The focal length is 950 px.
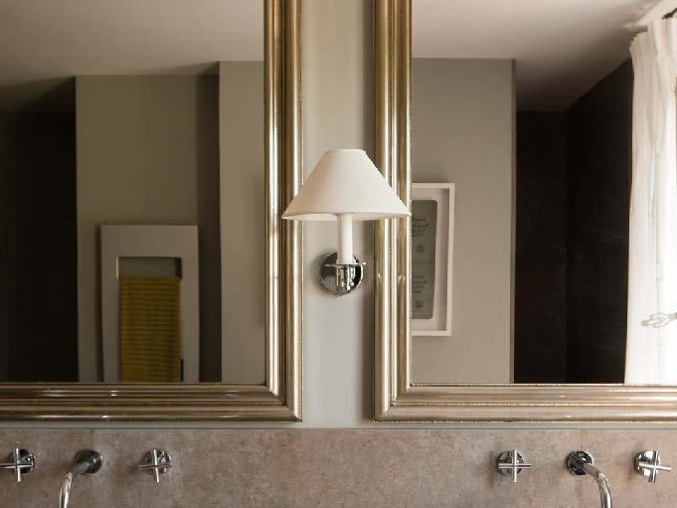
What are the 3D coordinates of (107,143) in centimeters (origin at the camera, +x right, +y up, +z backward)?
(-48, 23, -197)

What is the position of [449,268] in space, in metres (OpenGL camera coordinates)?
(0.23, -0.03, -1.95)

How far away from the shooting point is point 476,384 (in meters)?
1.95

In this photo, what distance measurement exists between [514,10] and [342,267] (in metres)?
0.64

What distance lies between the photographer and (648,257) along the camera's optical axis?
1.96 m

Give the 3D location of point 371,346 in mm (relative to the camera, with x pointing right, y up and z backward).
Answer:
(67, -189, -1949)

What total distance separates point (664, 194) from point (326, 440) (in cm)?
86

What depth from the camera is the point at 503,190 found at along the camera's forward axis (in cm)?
196

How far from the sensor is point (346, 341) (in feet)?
6.41

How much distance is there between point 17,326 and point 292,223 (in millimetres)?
605

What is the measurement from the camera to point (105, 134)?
6.46ft

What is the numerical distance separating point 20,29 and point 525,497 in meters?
1.41

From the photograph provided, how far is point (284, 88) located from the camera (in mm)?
1943

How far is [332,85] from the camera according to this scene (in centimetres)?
196

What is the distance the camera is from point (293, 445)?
1.94 meters

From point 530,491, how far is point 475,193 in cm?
62

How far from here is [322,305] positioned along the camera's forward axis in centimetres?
195

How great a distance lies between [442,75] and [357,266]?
1.42 feet
